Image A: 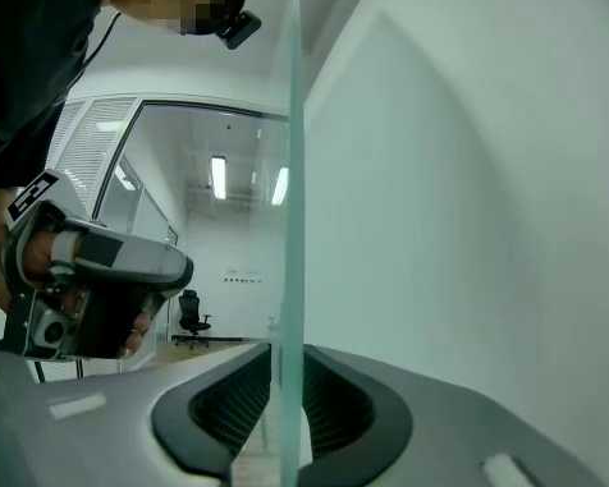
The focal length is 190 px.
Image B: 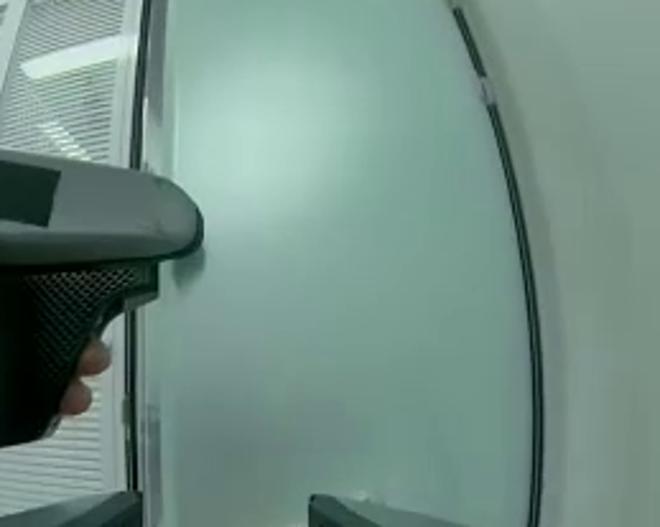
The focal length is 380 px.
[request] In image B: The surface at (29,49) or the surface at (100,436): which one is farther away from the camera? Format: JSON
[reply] {"value": "surface at (29,49)"}
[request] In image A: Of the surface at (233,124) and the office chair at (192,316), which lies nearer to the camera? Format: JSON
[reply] {"value": "surface at (233,124)"}
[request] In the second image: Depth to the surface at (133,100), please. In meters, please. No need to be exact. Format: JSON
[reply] {"value_m": 0.8}
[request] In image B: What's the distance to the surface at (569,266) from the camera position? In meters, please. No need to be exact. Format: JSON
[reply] {"value_m": 0.7}
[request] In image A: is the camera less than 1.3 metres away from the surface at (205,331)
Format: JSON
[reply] {"value": false}
